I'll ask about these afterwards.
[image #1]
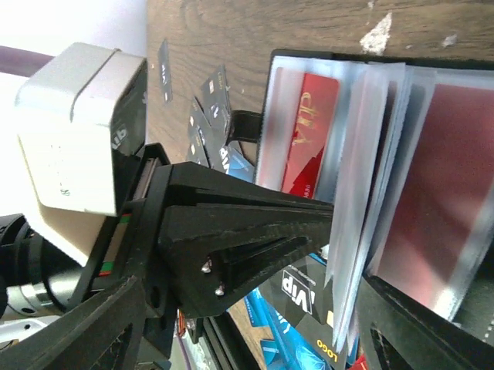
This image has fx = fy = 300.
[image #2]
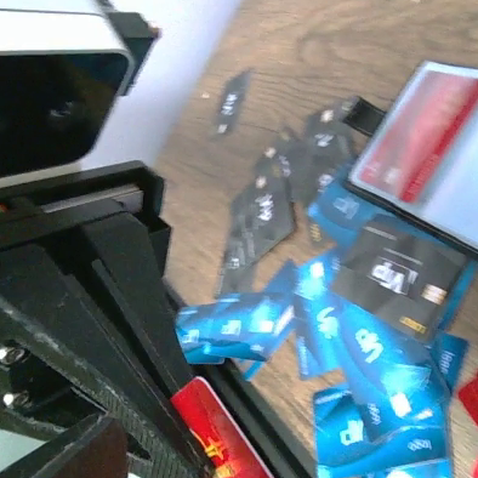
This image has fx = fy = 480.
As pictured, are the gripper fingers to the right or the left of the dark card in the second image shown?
left

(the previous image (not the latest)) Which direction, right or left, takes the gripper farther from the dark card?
right

